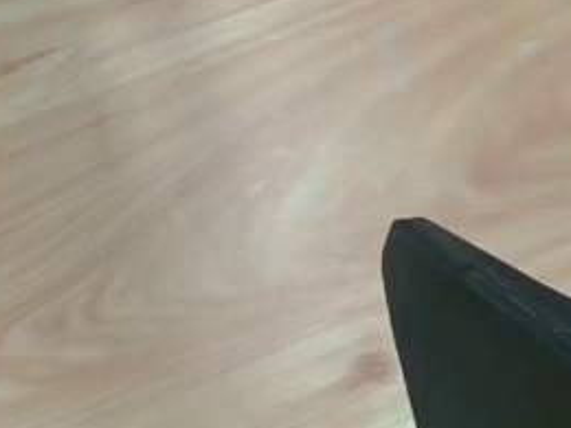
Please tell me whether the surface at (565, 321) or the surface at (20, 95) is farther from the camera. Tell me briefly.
The surface at (20, 95), by depth.
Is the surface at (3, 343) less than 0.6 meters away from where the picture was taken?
yes
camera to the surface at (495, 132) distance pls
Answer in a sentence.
I'd estimate 0.346 meters.
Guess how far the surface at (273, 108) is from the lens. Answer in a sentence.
That's 0.315 meters.
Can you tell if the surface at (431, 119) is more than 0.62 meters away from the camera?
no
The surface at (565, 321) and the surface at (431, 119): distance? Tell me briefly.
~0.234 meters
